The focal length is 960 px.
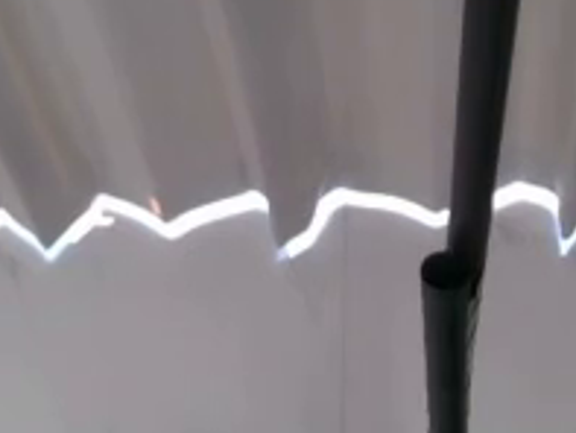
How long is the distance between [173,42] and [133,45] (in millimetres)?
50

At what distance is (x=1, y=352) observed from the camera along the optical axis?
1.347 m

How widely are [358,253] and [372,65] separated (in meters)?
0.298

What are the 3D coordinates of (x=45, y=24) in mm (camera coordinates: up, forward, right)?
(228, 1139, -289)

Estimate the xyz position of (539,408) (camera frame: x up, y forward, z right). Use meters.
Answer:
(-0.245, 1.214, 0.321)

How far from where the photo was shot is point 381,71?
1.210 metres

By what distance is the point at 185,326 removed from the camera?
4.385 ft

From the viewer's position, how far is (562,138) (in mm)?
1275

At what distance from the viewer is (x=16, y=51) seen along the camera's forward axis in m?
1.185

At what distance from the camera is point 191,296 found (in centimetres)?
136.3

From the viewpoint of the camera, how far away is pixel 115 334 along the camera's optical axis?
1.343 meters

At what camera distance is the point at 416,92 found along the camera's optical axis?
123.1 centimetres

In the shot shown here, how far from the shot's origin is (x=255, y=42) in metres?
1.153

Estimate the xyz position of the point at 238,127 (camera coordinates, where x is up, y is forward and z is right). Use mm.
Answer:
(116, 1252, -65)
